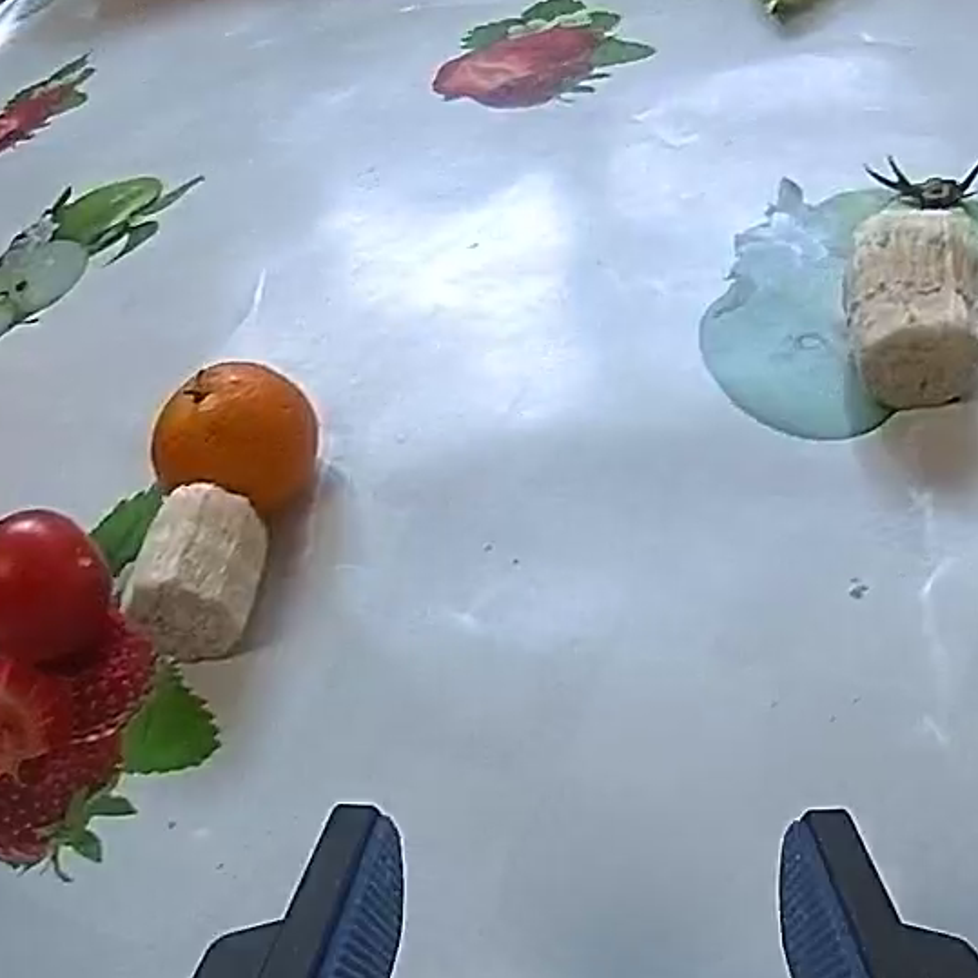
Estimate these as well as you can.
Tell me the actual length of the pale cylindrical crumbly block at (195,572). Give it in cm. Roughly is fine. 3 cm.
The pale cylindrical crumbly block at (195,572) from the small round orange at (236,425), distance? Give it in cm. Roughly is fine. 3 cm.
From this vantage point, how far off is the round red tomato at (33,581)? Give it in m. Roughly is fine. 0.20 m.
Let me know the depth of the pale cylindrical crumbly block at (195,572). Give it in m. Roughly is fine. 0.20 m.
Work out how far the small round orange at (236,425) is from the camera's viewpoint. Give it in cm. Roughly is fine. 22 cm.
